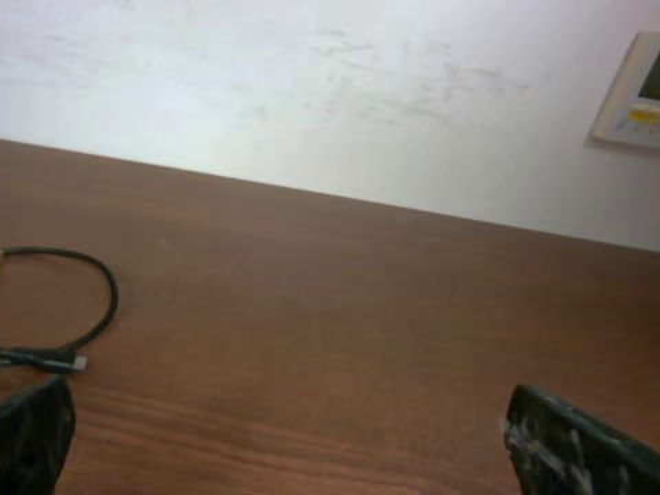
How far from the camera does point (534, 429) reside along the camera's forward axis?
8.9cm

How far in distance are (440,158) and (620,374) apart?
1.054ft

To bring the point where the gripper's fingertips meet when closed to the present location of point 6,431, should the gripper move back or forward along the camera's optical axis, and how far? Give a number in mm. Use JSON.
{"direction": "back", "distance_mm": 25}

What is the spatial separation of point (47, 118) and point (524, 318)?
0.644m

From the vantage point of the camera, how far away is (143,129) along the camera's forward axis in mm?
590

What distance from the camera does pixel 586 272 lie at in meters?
0.569

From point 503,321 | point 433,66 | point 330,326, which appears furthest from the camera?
point 433,66

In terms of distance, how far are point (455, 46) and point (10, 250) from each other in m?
0.527

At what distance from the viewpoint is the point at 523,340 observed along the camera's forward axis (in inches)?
16.72

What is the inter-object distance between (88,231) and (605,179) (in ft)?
2.101

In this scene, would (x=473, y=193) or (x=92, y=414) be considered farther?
(x=473, y=193)

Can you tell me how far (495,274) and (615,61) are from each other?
0.946 feet

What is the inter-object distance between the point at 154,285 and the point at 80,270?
70 mm

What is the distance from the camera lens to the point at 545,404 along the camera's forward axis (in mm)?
86

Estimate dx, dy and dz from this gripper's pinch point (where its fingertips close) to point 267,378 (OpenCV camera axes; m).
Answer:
(-0.038, 0.061, 0.227)

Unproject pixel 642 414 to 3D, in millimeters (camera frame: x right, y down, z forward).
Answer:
(245, 132, 371)

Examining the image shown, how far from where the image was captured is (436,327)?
0.415 m

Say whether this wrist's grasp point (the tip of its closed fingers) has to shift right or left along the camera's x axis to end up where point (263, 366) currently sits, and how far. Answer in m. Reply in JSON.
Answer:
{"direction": "left", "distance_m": 0.042}

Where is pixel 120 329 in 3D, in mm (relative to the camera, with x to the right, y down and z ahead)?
(-163, 64, 333)

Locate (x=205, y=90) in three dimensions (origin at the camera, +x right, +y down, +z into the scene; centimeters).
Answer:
(-16.2, -20.4, 56.6)

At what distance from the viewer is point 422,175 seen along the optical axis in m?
0.618

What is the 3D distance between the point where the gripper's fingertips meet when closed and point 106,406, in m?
0.233

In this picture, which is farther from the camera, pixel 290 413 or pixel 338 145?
pixel 338 145

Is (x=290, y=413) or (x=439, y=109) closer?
(x=290, y=413)

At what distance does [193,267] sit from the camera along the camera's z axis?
1.387 ft

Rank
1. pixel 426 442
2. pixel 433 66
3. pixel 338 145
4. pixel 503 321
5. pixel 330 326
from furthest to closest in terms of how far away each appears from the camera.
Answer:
pixel 338 145
pixel 433 66
pixel 503 321
pixel 330 326
pixel 426 442

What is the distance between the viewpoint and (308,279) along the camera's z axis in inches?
17.40
